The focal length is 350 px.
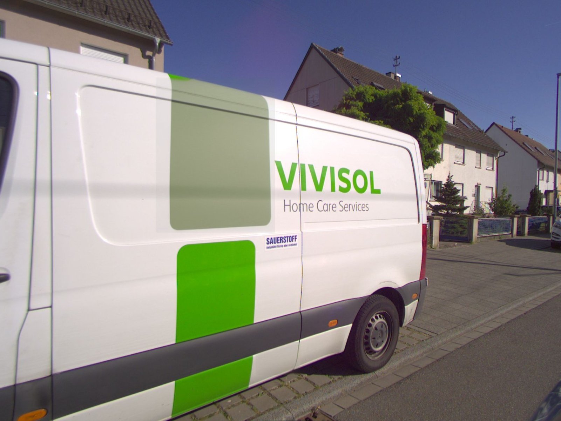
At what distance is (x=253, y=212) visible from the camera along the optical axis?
7.63 ft

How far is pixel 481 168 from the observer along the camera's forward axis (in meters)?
26.8

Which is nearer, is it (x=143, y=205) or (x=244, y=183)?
(x=143, y=205)

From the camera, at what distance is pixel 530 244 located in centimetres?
1262

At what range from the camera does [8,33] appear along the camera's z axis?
62.7 inches

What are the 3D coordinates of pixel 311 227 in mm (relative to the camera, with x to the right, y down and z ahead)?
(237, 122, 2640)

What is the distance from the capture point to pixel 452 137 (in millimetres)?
23588

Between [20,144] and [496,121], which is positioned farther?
[496,121]

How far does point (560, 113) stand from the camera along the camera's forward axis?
738 inches

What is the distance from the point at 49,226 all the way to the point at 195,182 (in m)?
0.76

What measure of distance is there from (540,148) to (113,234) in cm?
5055

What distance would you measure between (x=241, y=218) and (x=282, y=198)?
14.5 inches

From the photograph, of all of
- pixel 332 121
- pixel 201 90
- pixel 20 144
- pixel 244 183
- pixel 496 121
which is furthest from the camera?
pixel 496 121

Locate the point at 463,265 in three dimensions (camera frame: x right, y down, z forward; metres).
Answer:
(4.34, 1.26, 8.14)

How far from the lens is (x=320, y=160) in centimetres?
276

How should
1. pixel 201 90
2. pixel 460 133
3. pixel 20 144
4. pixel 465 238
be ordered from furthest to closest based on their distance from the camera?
1. pixel 460 133
2. pixel 465 238
3. pixel 201 90
4. pixel 20 144

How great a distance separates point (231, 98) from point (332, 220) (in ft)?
3.93

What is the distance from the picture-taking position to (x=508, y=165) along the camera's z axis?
38730 millimetres

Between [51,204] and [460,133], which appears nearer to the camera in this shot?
[51,204]

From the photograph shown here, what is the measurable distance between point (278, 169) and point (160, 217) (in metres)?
0.91

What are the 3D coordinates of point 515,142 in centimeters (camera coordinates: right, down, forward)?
(2641, -733, 3808)

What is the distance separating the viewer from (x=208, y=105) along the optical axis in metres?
2.20

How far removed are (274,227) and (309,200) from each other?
1.20 feet
